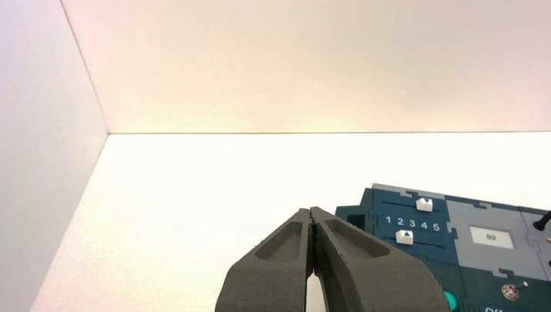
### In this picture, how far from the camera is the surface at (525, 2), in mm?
About 461 mm

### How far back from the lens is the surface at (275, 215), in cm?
About 51.4 cm

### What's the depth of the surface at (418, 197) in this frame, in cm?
About 44.2 cm

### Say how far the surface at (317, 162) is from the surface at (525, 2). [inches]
About 15.3 in

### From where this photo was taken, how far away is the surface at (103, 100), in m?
About 0.593 m

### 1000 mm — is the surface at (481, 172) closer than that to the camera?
Yep

